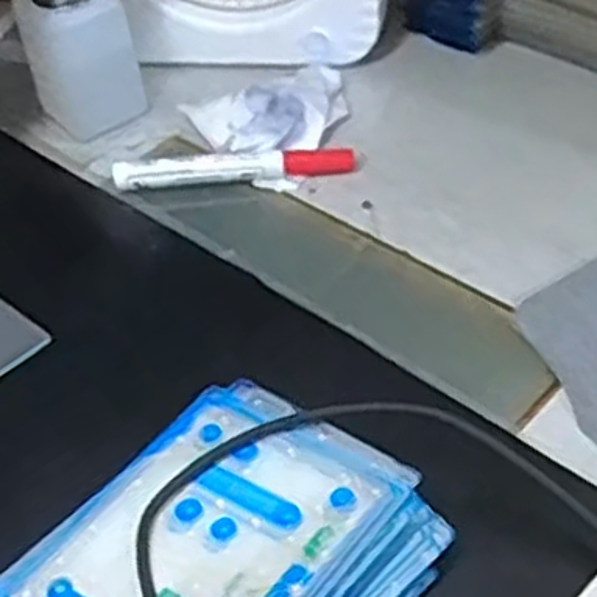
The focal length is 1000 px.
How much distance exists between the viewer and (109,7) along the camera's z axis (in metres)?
0.622

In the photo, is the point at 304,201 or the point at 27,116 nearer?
the point at 304,201

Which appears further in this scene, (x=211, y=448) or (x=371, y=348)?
(x=371, y=348)

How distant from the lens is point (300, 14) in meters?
0.673

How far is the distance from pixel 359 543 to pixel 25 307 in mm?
243

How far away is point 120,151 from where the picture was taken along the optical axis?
2.110 feet

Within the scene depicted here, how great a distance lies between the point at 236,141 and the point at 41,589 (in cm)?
31.0

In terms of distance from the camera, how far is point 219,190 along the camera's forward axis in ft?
1.957

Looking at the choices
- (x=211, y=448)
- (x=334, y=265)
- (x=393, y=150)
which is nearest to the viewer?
(x=211, y=448)

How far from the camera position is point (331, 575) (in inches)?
14.49

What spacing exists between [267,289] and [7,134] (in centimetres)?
24.4

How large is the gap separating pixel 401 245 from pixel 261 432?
170mm

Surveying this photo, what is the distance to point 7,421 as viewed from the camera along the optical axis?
472 millimetres

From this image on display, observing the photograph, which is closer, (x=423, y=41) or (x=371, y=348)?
(x=371, y=348)

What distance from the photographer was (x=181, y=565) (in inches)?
14.95

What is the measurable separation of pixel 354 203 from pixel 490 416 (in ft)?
0.585

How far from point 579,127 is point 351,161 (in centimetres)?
14.6

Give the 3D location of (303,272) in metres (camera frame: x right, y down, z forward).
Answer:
(0.003, -0.014, 0.537)

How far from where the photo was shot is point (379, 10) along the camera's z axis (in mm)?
667

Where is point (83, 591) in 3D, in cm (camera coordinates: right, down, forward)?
(-8.2, 11.2, 37.6)

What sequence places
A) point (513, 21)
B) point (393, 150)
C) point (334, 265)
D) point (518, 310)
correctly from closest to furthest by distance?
point (518, 310) < point (334, 265) < point (393, 150) < point (513, 21)

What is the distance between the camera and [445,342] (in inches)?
19.23

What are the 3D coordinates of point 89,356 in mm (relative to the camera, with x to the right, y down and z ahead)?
(-105, 29, 507)
